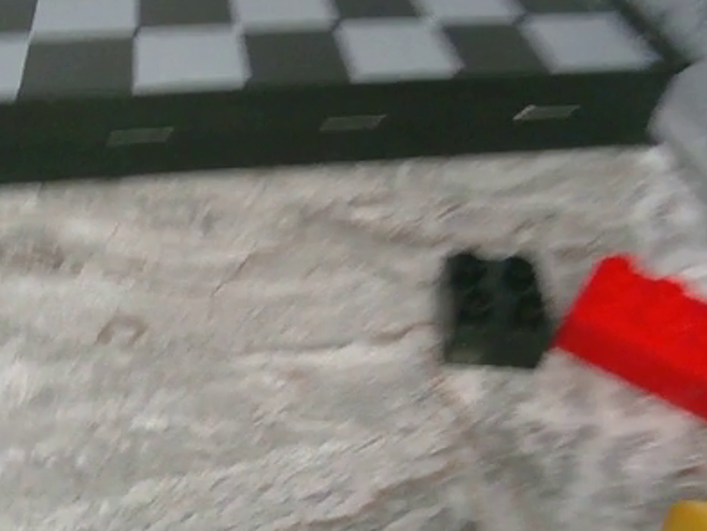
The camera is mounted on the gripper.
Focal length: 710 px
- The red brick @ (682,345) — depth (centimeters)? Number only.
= 21.2
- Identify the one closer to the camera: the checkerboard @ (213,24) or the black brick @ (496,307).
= black brick
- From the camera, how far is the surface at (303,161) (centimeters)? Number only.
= 27.8
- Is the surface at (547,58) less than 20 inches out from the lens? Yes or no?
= Yes
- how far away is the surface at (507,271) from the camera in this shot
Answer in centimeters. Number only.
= 22.4
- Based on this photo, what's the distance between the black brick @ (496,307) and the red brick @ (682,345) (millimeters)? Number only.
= 54
